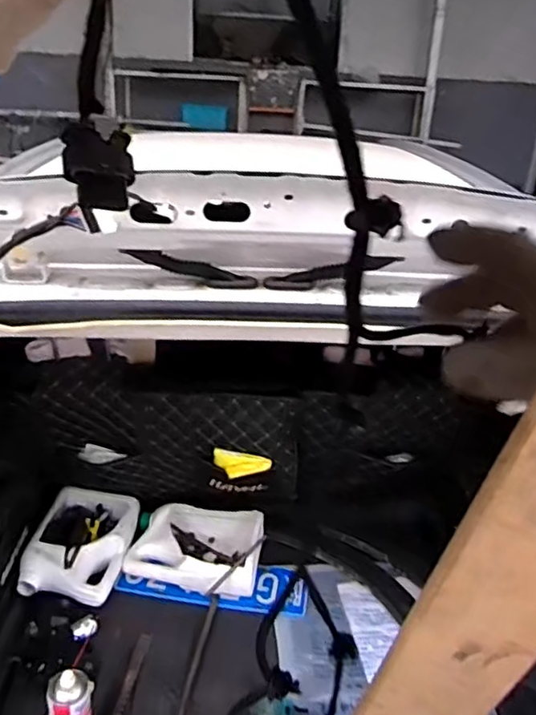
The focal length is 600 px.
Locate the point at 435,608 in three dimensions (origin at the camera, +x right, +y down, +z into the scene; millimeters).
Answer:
(84, 127, 302)

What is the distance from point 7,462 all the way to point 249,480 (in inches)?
19.83

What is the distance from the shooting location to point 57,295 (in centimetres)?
85.5

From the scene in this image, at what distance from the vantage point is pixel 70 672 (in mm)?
954

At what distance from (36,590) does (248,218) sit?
0.95 metres

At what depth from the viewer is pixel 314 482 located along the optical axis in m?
1.52

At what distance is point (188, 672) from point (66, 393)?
61.0cm

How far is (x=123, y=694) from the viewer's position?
3.613 feet

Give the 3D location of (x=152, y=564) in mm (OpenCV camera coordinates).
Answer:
(-262, 470, 1351)

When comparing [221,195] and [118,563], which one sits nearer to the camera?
[221,195]

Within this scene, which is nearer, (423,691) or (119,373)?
(423,691)

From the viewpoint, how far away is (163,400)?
1.26 metres

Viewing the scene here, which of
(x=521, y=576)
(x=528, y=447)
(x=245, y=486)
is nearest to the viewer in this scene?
(x=528, y=447)

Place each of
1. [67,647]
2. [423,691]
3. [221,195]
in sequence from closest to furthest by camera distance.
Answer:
[423,691] → [221,195] → [67,647]

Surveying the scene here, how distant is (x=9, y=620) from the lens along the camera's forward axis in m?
1.23

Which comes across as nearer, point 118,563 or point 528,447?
point 528,447

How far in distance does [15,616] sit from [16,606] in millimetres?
19

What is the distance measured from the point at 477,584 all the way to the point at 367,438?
1129mm

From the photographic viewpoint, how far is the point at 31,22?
23.9cm

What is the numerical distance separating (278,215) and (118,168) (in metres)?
0.56

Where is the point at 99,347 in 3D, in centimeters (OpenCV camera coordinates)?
(-36.7, -2.1, 130.1)

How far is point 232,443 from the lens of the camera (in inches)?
50.93

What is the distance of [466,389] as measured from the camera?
28.7 centimetres
